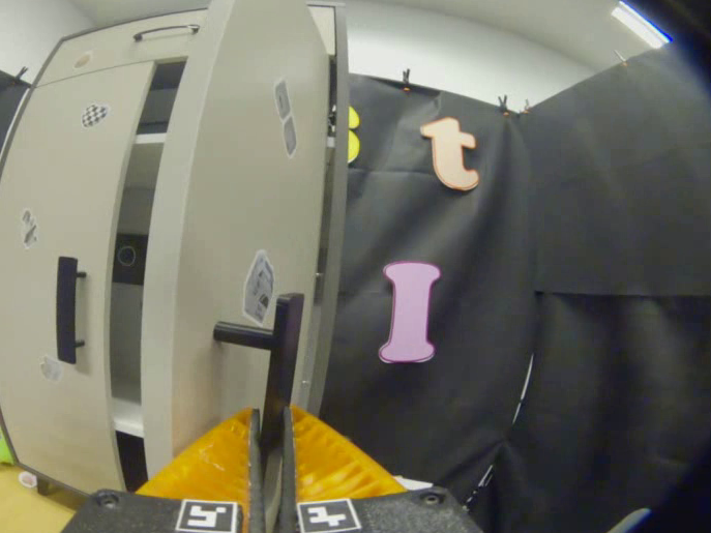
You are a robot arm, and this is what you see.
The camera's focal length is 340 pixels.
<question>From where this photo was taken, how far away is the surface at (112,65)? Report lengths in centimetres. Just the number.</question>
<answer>31.5</answer>
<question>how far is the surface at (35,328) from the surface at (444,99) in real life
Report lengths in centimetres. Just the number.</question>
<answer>131.0</answer>
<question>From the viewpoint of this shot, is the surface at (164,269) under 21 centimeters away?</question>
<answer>Yes</answer>
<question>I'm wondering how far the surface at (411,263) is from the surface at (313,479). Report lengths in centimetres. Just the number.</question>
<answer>89.6</answer>
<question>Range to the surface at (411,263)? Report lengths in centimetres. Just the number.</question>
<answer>95.4</answer>
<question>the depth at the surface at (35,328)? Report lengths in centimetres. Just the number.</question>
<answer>28.0</answer>
